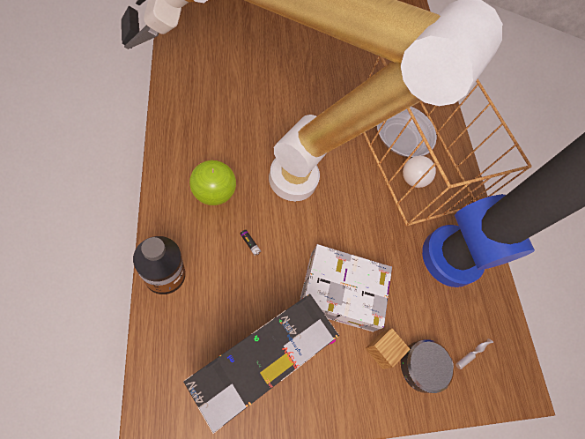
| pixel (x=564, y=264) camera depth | 1.618 m |
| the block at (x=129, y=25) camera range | 0.714 m |
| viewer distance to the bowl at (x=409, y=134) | 0.884 m |
